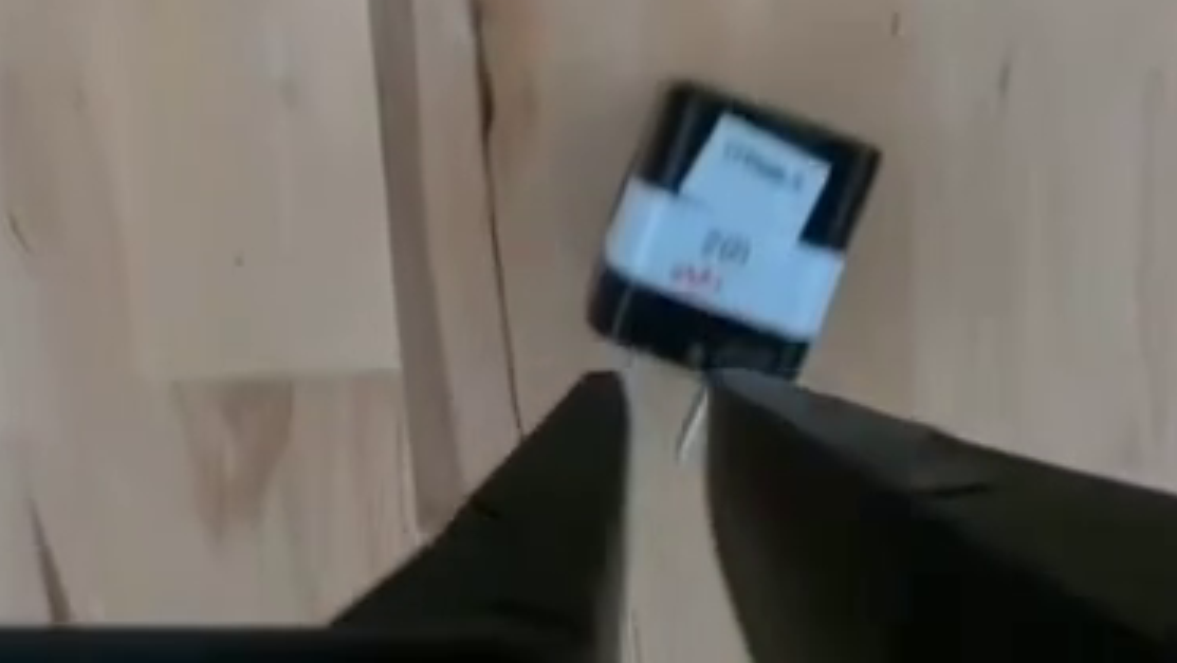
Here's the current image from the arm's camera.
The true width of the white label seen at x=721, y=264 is 1.3 cm.
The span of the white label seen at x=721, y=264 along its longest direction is 3.3 cm.
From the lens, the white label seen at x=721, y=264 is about 14.8 cm away.
